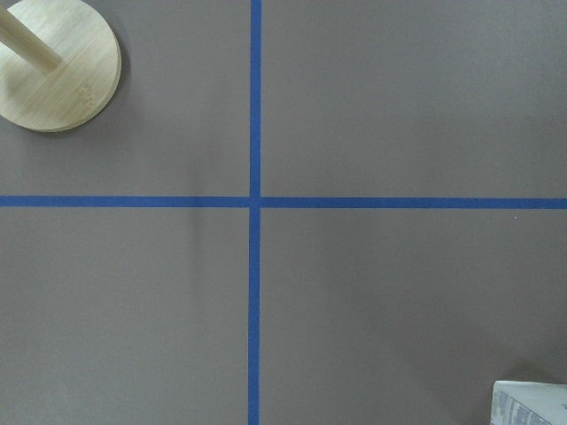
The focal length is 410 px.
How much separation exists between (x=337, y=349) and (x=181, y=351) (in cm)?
14.3

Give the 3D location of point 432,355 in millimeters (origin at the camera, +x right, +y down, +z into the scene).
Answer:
(136, 129, 378)

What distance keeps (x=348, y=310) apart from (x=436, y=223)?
0.378 feet

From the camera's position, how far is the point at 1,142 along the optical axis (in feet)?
1.260

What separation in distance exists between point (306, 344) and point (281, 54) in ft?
0.896

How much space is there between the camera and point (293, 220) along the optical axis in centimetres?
38.3

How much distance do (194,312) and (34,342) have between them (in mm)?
147

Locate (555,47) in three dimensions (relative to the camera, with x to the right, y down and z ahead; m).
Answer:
(0.263, -0.163, 0.397)

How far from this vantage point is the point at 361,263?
382 mm

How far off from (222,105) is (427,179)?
205 millimetres

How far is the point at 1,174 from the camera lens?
15.05 inches

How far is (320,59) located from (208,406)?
0.338 metres

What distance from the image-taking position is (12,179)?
1.254 ft

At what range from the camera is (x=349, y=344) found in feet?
1.238

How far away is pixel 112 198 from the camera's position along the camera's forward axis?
382mm

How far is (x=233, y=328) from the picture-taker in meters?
0.377

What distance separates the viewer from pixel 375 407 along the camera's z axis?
0.374m

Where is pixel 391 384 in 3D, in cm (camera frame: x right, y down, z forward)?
(9.8, 15.5, 37.6)
